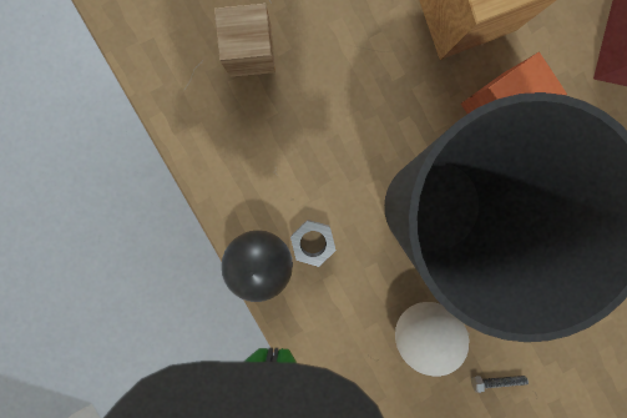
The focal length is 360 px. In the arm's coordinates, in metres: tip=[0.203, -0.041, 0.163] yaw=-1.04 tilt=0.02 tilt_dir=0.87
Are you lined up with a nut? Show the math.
Nut: pixel (313, 256)
Where the gripper would land: (288, 281)
Offset right in the picture ≈ 0.016 m
Offset up in the picture ≈ 0.019 m
Picture right, in the arm's axes = (cos(yaw), sin(yaw)) = (cos(-1.04), sin(-1.04)) = (0.506, -0.862)
Picture up, in the arm's axes = (-sin(yaw), cos(yaw)) = (0.862, 0.506)
Move = offset right × picture right + offset up × picture up = 0.016 × (0.506, -0.862) + 0.019 × (0.862, 0.506) = (0.024, -0.004) m
New position = tip + move = (0.203, -0.041) + (0.024, -0.004) = (0.227, -0.045) m
Length of the move = √(0.024² + (-0.004)²) = 0.024 m
Lined up (within 0.02 m)? 0.024 ≥ 0.02, so no
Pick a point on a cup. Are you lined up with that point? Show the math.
Cup: pixel (529, 216)
Where the gripper would land: (288, 281)
Offset right in the picture ≈ 0.128 m
Offset up in the picture ≈ 0.050 m
Picture right, in the arm's axes = (cos(yaw), sin(yaw)) = (cos(-1.04), sin(-1.04)) = (0.506, -0.862)
Picture up, in the arm's axes = (-sin(yaw), cos(yaw)) = (0.862, 0.506)
Move = offset right × picture right + offset up × picture up = 0.128 × (0.506, -0.862) + 0.050 × (0.862, 0.506) = (0.108, -0.085) m
New position = tip + move = (0.203, -0.041) + (0.108, -0.085) = (0.311, -0.126) m
Length of the move = √(0.108² + (-0.085)²) = 0.137 m
Lined up (within 0.02 m)? 0.137 ≥ 0.02, so no
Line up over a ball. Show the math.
Ball: pixel (257, 266)
Where the gripper would land: (288, 281)
Offset right in the picture ≈ -0.016 m
Offset up in the picture ≈ 0.019 m
Picture right, in the arm's axes = (cos(yaw), sin(yaw)) = (cos(-1.04), sin(-1.04)) = (0.506, -0.862)
Picture up, in the arm's axes = (-sin(yaw), cos(yaw)) = (0.862, 0.506)
Move = offset right × picture right + offset up × picture up = -0.016 × (0.506, -0.862) + 0.019 × (0.862, 0.506) = (0.008, 0.023) m
New position = tip + move = (0.203, -0.041) + (0.008, 0.023) = (0.211, -0.018) m
Length of the move = √(0.008² + 0.023²) = 0.024 m
Lined up to begin with (within 0.02 m)? 0.024 ≥ 0.02, so no
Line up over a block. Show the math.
Block: pixel (244, 39)
Where the gripper would land: (288, 281)
Offset right in the picture ≈ -0.027 m
Offset up in the picture ≈ 0.144 m
Picture right, in the arm's axes = (cos(yaw), sin(yaw)) = (cos(-1.04), sin(-1.04)) = (0.506, -0.862)
Picture up, in the arm's axes = (-sin(yaw), cos(yaw)) = (0.862, 0.506)
Move = offset right × picture right + offset up × picture up = -0.027 × (0.506, -0.862) + 0.144 × (0.862, 0.506) = (0.110, 0.096) m
New position = tip + move = (0.203, -0.041) + (0.110, 0.096) = (0.313, 0.055) m
Length of the move = √(0.110² + 0.096²) = 0.146 m
Lined up to begin with (within 0.02 m)? 0.146 ≥ 0.02, so no
